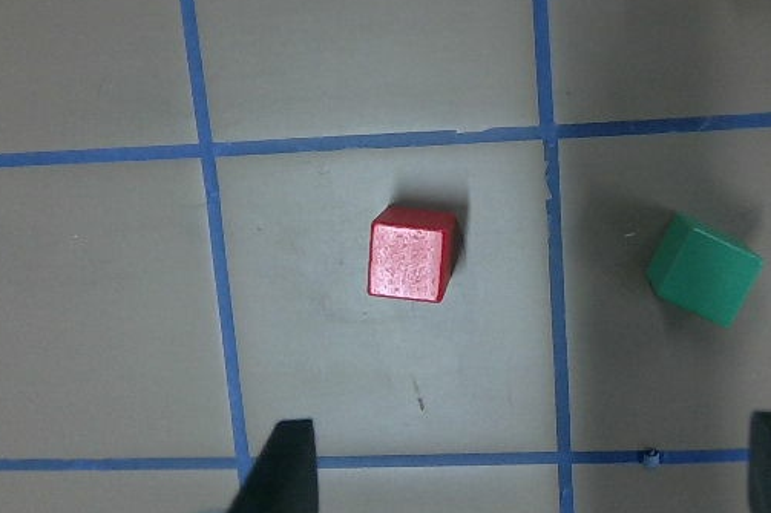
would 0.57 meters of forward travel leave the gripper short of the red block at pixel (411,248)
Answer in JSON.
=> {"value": false}
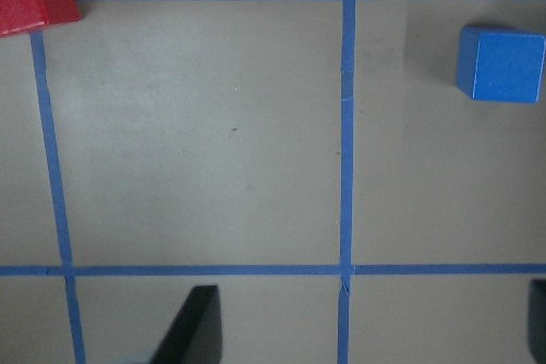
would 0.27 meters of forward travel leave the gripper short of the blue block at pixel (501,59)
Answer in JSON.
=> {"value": false}
